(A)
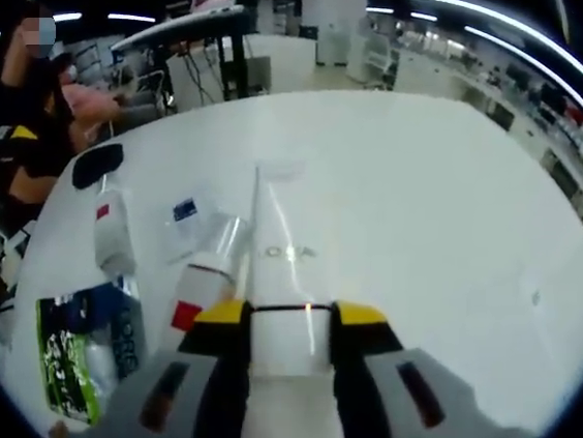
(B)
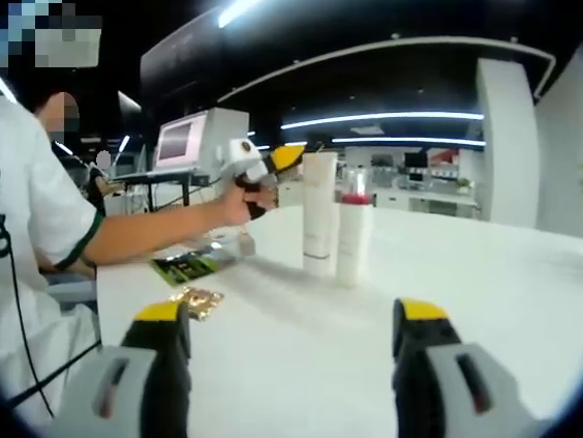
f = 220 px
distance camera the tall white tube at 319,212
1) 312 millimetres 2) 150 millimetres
1
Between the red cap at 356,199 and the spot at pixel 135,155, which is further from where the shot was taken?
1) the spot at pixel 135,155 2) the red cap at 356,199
1
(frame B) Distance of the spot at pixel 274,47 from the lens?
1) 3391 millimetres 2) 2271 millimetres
2
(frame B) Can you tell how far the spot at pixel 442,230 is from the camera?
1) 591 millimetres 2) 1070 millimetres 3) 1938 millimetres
1
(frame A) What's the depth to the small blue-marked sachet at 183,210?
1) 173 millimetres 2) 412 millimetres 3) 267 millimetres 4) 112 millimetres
1
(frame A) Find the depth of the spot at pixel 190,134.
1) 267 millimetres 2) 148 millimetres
1
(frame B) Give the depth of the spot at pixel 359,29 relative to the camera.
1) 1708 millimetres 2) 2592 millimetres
1
